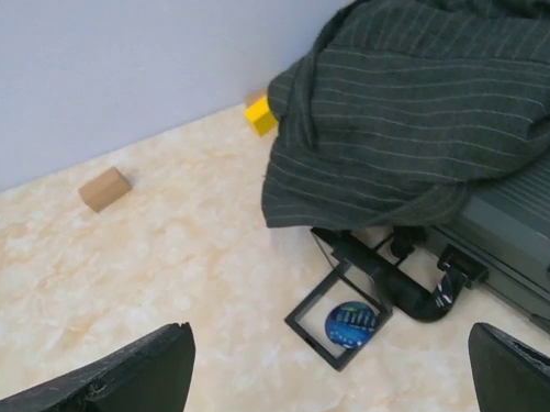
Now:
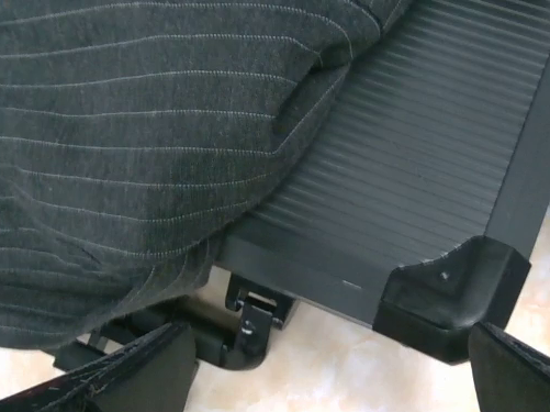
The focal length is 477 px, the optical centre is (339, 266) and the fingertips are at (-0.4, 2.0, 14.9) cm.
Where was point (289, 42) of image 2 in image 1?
out of view
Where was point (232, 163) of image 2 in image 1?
[502, 140]
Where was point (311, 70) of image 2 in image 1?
out of view
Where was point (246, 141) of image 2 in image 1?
[514, 130]
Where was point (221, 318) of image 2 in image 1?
[424, 282]
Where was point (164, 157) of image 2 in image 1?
[468, 129]
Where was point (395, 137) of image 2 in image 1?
out of view
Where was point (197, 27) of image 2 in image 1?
[504, 78]
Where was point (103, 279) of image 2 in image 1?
[396, 195]
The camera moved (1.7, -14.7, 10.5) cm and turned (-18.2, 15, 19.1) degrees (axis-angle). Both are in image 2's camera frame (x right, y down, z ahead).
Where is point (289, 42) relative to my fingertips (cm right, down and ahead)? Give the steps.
In image 1: out of view, so can't triangulate
Estimated depth ≈ 14.8 cm
Right of the camera = (x - centre x) * depth / focal length = (289 - 339) * 14.8 / 477 = -1.6 cm
Down from the camera = (y - centre y) * depth / focal length = (42 - 266) * 14.8 / 477 = -7.0 cm
Offset = (right, down, depth) - fingertips = (-1.6, -7.0, 14.8) - (-0.4, 2.0, 14.9) = (-1.2, -9.0, -0.1) cm
Is that point where the fingertips would close? no
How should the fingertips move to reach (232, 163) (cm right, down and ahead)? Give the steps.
In image 1: (502, 140)
Lens distortion: small
With the camera's turn undone = (502, 140) rotated by (18.2, -15, -19.1) degrees = (305, -65)
Shift in y = -65 - 163 = -228 px
Pixels from centre = -65 - 266 = -331 px
Depth = (focal length * move down - pixels from centre * move ahead) / shift = (477 * (-14.7) - (-331) * 10.5) / (-228) = (-7011.9 - (-3475.5)) / (-228) = -3536.4 / (-228) = 15.5 cm
Right of the camera = (x - centre x) * depth / focal length = (232 - 339) * 15.5 / 477 = -3.5 cm
Down from the camera = (y - centre y) * depth / focal length = (163 - 266) * 15.5 / 477 = -3.3 cm
Offset = (right, down, depth) - fingertips = (-3.5, -3.3, 15.5) - (-0.4, 2.0, 14.9) = (-3.1, -5.3, 0.6) cm
Is that point where the fingertips would close? no
